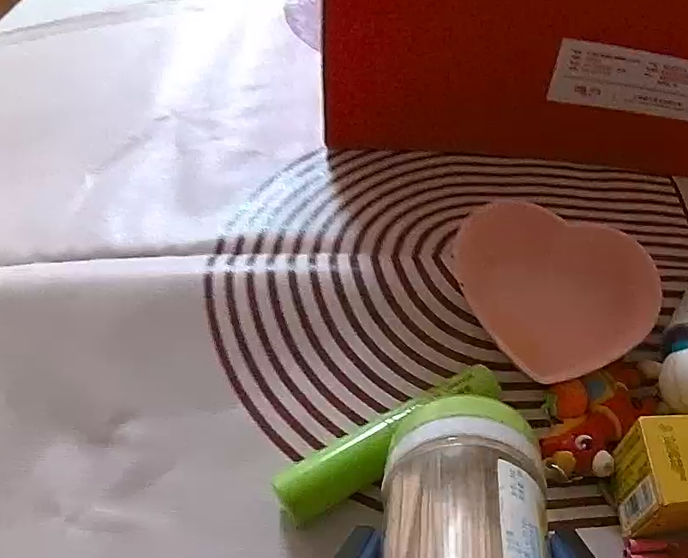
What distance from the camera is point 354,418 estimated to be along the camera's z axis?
8.38 inches

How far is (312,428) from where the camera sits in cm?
21.2

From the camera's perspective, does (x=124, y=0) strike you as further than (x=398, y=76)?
Yes

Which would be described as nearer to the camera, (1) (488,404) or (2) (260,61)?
(1) (488,404)

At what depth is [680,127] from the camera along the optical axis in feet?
0.906

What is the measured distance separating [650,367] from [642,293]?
0.027 metres

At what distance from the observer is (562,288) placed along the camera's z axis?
216 millimetres

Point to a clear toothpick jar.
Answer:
[463, 544]

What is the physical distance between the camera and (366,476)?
7.47 inches

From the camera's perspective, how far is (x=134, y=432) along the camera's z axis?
212 millimetres

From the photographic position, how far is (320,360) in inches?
8.93

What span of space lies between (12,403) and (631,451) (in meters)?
0.220

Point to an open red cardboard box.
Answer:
[583, 48]

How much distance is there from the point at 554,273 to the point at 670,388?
0.057 metres

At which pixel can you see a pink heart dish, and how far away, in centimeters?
[557, 288], 21.6 centimeters

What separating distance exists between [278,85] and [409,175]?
109 mm

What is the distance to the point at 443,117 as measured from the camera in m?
0.290

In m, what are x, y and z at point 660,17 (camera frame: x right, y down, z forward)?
(0.125, -0.116, 0.231)

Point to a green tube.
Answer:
[377,442]

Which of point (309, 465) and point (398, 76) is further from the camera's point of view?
point (398, 76)

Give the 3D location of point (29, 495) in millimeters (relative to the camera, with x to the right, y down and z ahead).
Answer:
(-113, 69, 197)
